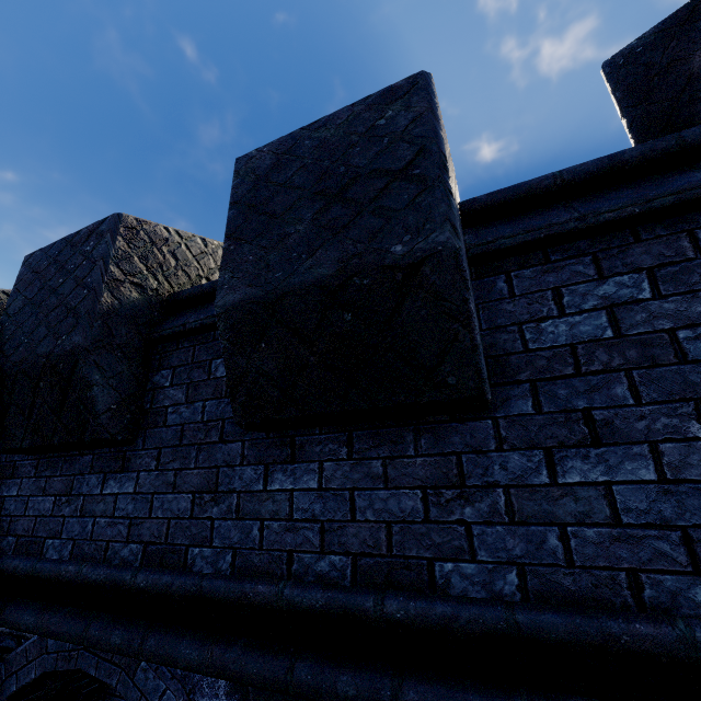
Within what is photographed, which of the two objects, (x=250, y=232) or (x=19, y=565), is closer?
(x=250, y=232)

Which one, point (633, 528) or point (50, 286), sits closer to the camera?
point (633, 528)

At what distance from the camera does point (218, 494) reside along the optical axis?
217cm

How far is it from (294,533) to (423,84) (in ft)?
8.18

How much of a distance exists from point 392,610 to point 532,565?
622 millimetres

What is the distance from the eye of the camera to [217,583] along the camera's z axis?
1914 millimetres

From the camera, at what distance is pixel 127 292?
276 cm

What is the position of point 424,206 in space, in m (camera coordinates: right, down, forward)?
(0.34, -0.66, 1.60)

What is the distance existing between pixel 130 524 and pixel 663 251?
3429mm

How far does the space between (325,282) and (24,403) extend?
2676 mm

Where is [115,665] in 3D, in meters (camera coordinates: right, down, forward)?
(-1.70, 2.28, 2.54)

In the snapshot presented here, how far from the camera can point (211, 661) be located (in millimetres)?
1909

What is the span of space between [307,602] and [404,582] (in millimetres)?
488

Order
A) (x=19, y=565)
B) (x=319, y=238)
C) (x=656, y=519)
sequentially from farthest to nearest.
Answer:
(x=19, y=565) > (x=319, y=238) > (x=656, y=519)

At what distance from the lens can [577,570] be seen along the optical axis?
1361mm

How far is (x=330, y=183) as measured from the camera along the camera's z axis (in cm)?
191

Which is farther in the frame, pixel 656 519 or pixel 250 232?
pixel 250 232

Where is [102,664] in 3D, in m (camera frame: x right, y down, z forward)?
(-1.84, 2.32, 2.59)

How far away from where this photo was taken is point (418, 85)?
1872 millimetres

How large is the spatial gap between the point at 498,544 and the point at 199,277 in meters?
3.31

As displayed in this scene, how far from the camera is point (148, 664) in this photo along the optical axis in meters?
2.45

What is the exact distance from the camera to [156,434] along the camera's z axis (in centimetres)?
256

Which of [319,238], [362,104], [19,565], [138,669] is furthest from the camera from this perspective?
[19,565]
